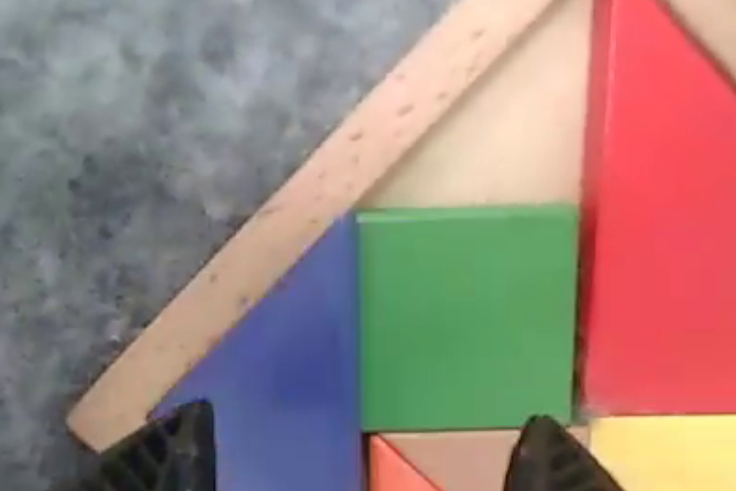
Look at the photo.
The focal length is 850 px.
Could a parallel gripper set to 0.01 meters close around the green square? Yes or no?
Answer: No.
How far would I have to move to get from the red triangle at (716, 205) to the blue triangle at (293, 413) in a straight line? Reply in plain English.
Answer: About 0.073 meters.
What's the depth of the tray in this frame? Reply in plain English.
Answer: I'd say 0.132 meters.
